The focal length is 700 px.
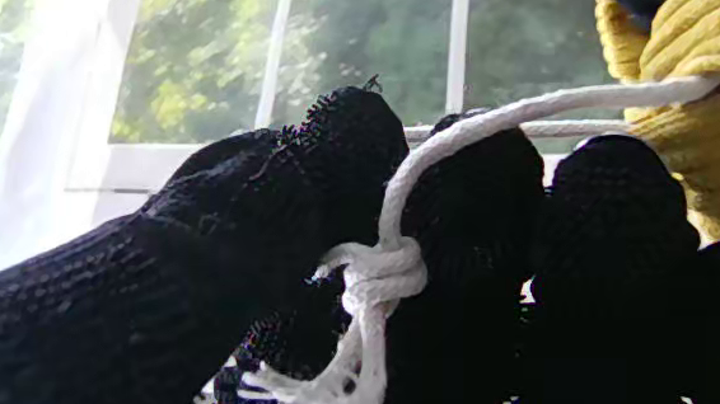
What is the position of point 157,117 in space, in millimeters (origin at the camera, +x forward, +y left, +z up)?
(620, 182, 76)

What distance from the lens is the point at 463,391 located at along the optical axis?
0.362ft

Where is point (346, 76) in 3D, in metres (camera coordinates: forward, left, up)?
(0.573, 0.011, 0.104)

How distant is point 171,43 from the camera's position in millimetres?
634

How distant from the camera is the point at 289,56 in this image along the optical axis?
59.4 cm

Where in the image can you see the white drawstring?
(458,139)

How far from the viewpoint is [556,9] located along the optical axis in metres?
0.539

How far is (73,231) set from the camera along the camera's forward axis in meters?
0.622

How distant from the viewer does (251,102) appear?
59.4 centimetres

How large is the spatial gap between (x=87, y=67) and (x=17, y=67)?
84 millimetres

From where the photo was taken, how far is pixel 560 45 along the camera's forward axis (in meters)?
0.535

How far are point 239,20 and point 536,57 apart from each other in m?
0.264

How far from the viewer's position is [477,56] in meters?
0.547
